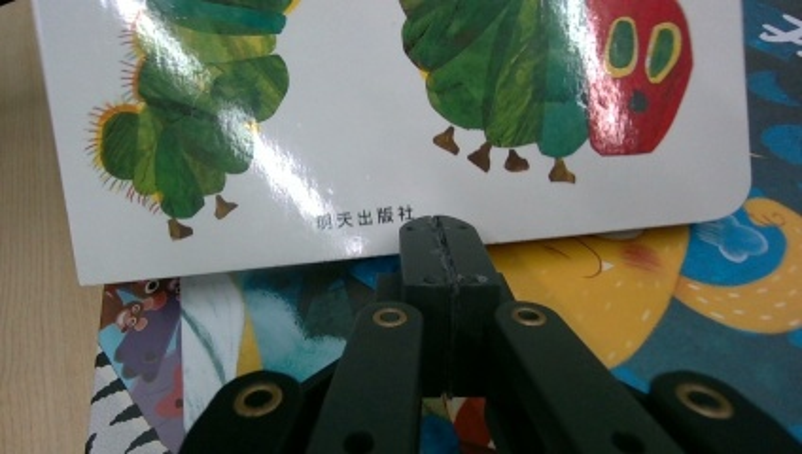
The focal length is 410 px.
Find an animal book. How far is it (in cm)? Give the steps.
Pixel: (277, 125)
Endpoints: (58, 142), (743, 100)
Size in the image = √((743 − 58)² + (142 − 100)²) = 686 px
Real size ≈ 15.9 cm
Depth = focal length × real size / size in the image = 410 × 15.9 / 686 = 9.5 cm
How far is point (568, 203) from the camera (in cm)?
9.4
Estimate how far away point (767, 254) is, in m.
0.10
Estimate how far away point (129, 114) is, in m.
0.10
